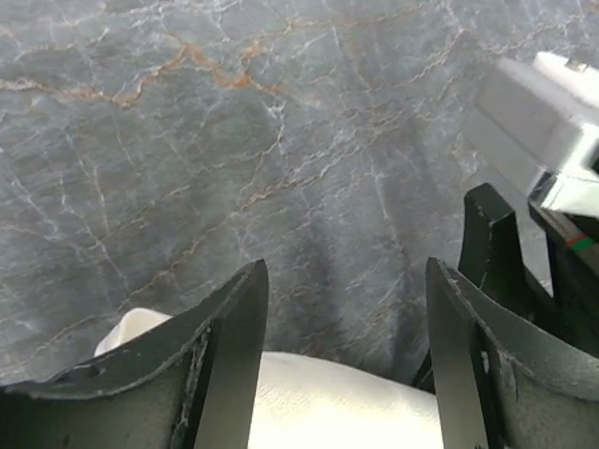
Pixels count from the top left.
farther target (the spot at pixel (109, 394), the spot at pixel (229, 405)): the spot at pixel (229, 405)
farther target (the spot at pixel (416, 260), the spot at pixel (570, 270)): the spot at pixel (416, 260)
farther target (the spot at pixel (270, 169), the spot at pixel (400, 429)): the spot at pixel (270, 169)
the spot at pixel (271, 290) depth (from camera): 225 millimeters
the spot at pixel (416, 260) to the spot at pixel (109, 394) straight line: 219 millimeters
